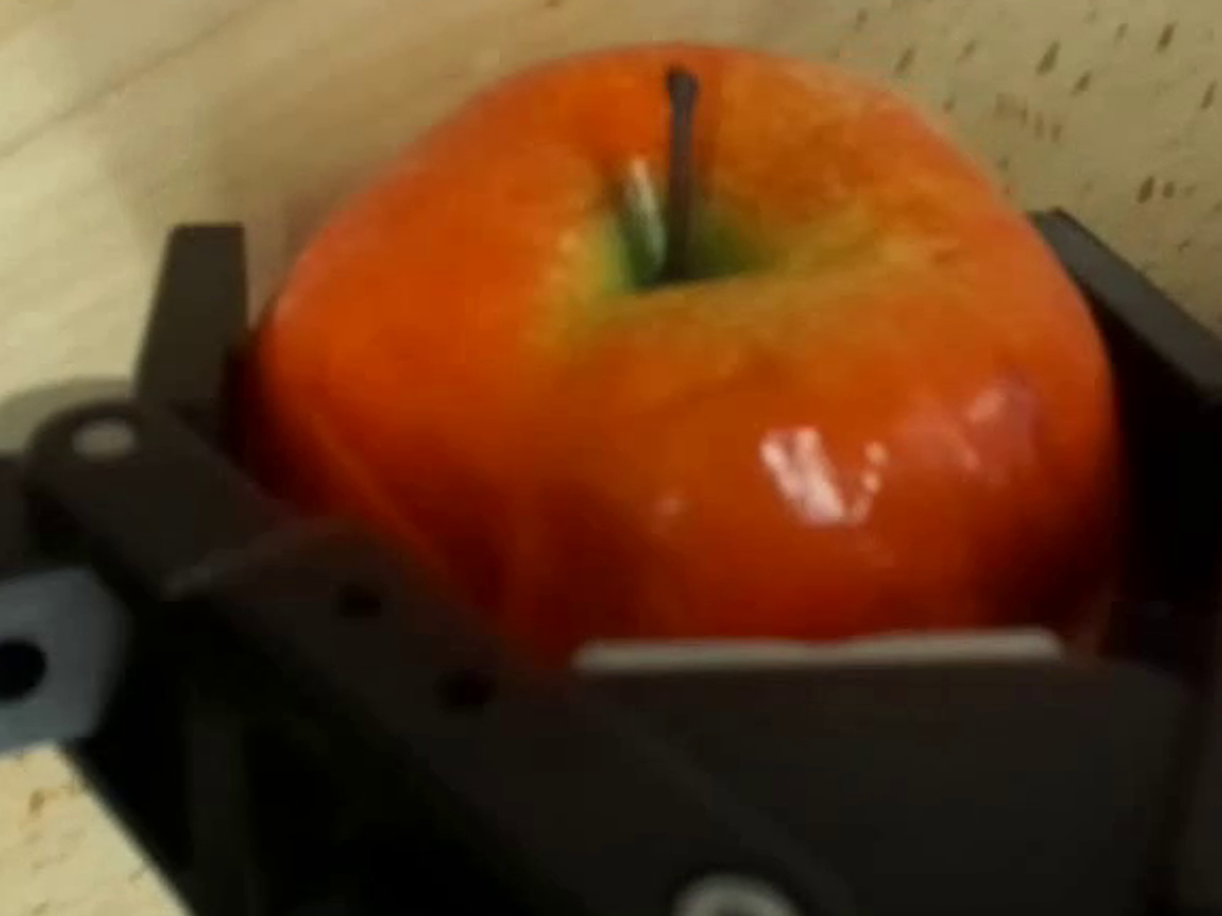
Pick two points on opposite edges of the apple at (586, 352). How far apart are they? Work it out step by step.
True size ~ 6.7 cm
Edge pixels: (254, 373), (1092, 322)
Size in pixels = sqrt((1092 - 254)**2 + (373 - 322)**2) = 840 px
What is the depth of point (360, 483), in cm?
11.9
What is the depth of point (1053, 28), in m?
0.166
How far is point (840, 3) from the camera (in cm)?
16.3
